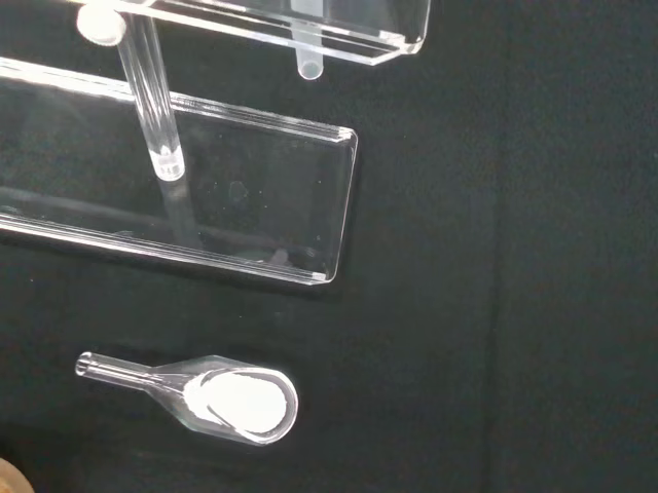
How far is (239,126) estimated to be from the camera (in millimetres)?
362

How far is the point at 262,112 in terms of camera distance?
0.368m

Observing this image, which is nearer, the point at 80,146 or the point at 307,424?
the point at 307,424

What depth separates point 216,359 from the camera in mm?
304

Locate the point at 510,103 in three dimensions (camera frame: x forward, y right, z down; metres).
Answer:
(0.396, 0.112, -0.091)

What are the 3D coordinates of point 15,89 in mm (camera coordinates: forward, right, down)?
(351, -175, -88)

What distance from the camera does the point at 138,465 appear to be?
29.3cm

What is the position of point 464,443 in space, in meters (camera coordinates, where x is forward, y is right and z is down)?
(0.318, 0.067, 0.099)

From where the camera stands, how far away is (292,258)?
0.339 m

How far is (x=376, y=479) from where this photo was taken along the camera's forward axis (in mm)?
306

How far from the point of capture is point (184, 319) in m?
0.320

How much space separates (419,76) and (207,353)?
0.700 ft

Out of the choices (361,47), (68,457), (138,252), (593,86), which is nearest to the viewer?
(361,47)

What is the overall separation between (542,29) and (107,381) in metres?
0.344

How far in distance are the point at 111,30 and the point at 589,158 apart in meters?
0.297

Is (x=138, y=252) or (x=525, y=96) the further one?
(x=525, y=96)

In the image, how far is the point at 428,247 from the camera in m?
0.353

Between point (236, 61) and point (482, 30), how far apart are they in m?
0.162

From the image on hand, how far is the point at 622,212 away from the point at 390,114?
151 millimetres

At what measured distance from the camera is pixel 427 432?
0.317 metres

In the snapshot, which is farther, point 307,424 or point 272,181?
point 272,181

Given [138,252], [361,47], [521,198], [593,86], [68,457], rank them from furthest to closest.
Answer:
[593,86] → [521,198] → [138,252] → [68,457] → [361,47]
